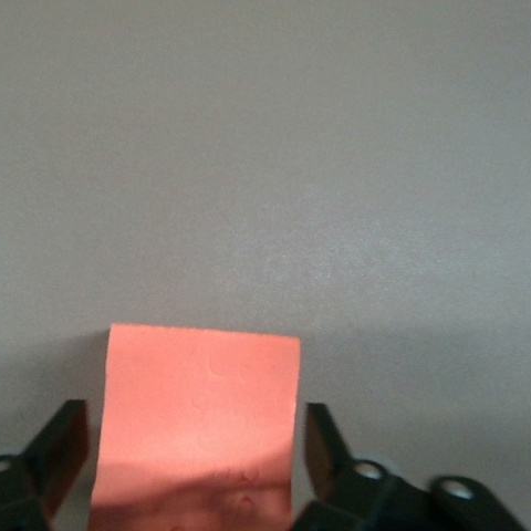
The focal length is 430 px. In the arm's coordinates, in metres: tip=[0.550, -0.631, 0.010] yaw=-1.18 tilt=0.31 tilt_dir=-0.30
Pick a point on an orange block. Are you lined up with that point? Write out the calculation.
Orange block: pixel (201, 401)
Going straight down, the gripper lands at: (196, 432)
Error right in the image ≈ -0.004 m
Error up in the image ≈ 0.018 m
Image right, in the arm's axes = (cos(yaw), sin(yaw)) = (cos(-1.18), sin(-1.18)) = (0.381, -0.925)
Image up, in the arm's axes = (-sin(yaw), cos(yaw)) = (0.925, 0.381)
Move = error right · image right + error up · image up = -0.004 · (0.381, -0.925) + 0.018 · (0.925, 0.381) = (0.015, 0.011) m
New position = tip + move = (0.550, -0.631) + (0.015, 0.011) = (0.565, -0.620) m
Distance to move = √(0.015² + 0.011²) = 0.019 m
Lined up (within 0.02 m)? 0.019 < 0.02, so yes
